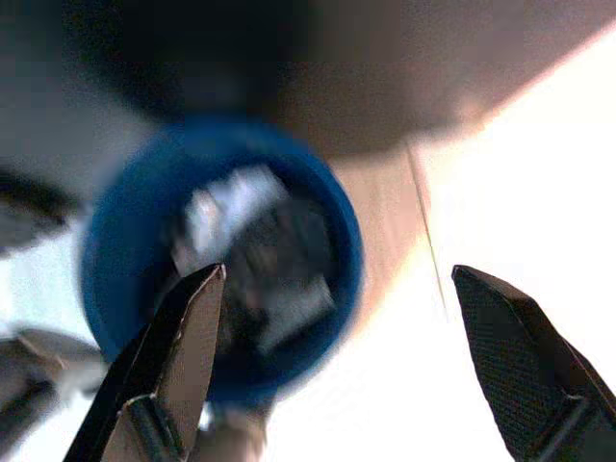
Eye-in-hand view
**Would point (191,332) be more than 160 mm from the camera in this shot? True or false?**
false

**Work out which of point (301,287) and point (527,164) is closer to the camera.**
point (301,287)

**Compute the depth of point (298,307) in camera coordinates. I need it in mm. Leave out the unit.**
472

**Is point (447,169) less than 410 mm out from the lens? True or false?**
false

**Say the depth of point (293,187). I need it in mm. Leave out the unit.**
472

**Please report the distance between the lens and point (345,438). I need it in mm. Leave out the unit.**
573

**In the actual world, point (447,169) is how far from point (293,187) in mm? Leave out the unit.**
298

